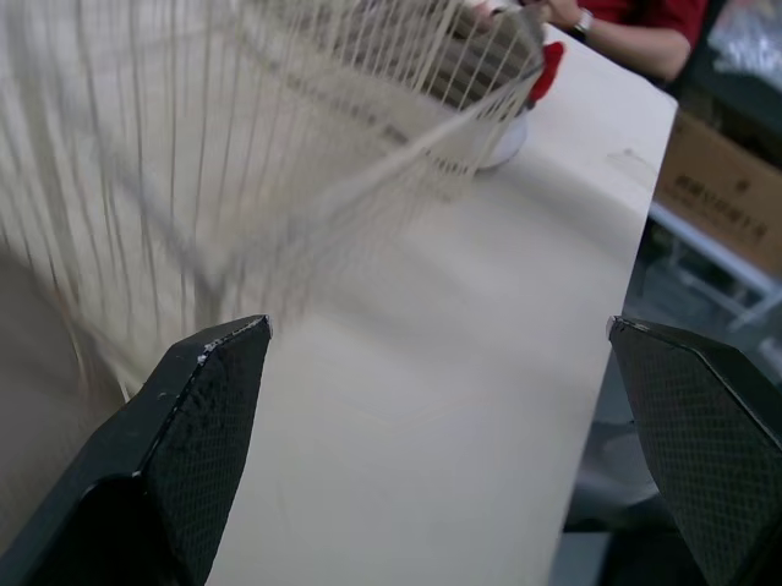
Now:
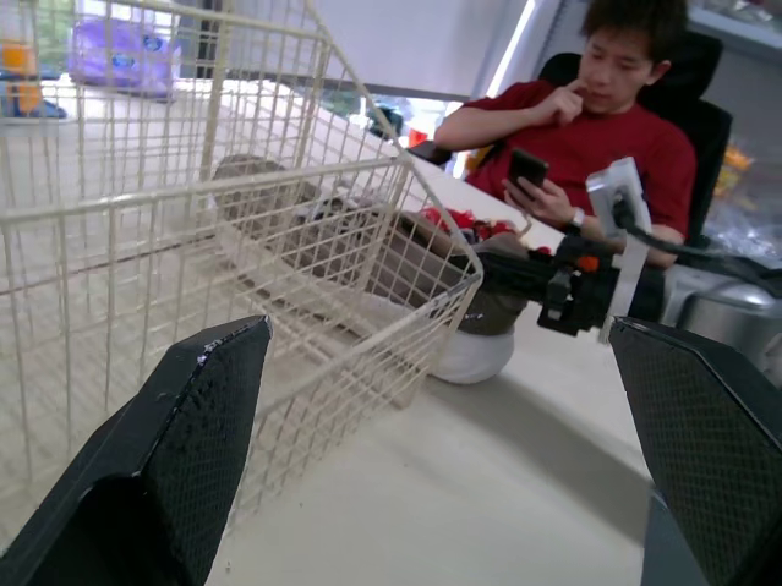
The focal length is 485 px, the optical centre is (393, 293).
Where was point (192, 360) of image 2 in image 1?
on the gripper
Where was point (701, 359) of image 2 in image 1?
on the gripper
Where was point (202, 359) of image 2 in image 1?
on the gripper
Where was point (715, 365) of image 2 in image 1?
on the gripper
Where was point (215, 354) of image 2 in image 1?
on the gripper
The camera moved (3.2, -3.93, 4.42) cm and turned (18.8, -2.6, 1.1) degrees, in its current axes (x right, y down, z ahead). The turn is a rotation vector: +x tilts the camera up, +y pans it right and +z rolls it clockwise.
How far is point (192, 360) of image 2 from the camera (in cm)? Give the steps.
Match in image 1: it moves with the camera, so can't triangulate
Depth ≈ 7.1 cm
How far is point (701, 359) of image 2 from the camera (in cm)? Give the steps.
Match in image 1: it moves with the camera, so can't triangulate
Depth ≈ 7.2 cm
